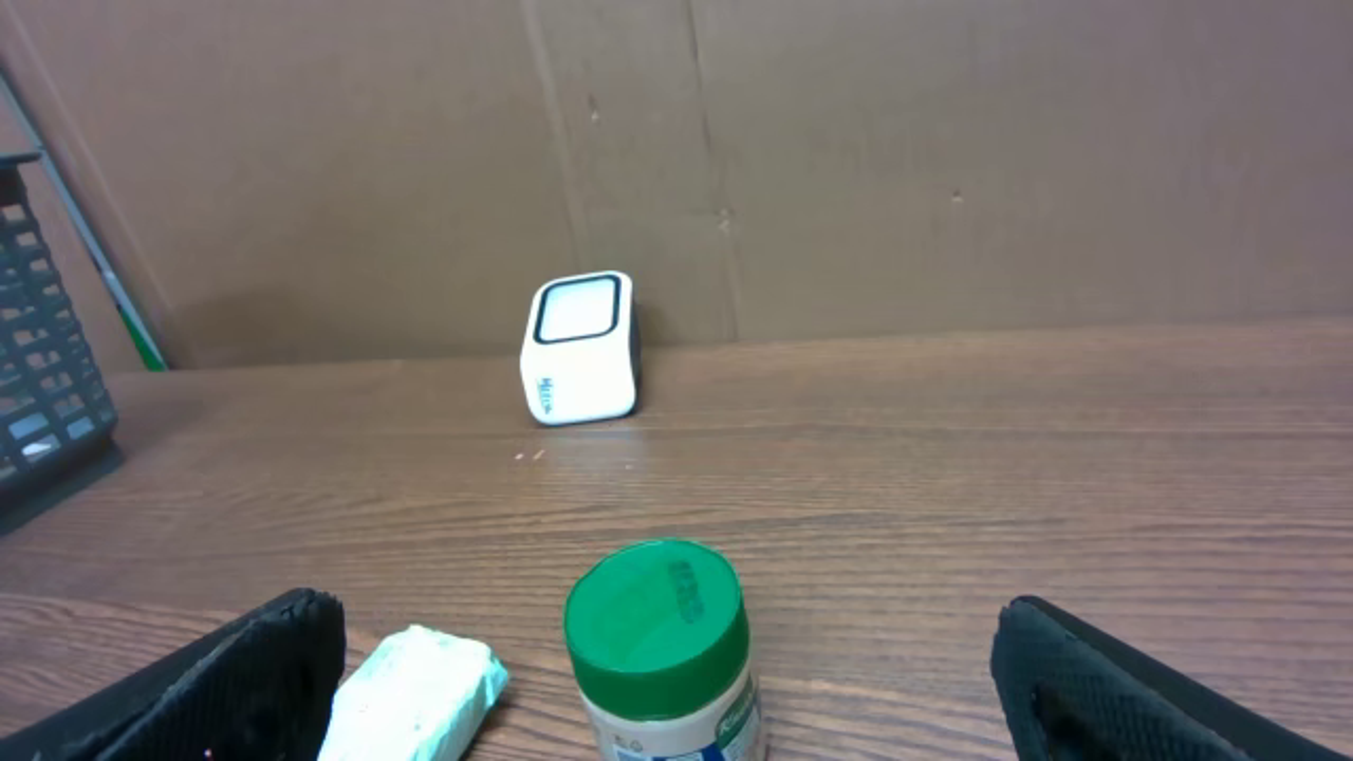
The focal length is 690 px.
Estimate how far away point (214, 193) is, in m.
0.779
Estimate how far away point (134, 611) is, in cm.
43.4
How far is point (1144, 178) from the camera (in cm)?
49.4
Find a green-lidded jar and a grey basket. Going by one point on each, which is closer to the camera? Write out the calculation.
Green-lidded jar: pixel (656, 611), depth ≈ 24.1 cm
Grey basket: pixel (58, 415), depth ≈ 58.7 cm
Comparison: 24.1 < 58.7
Closer: green-lidded jar
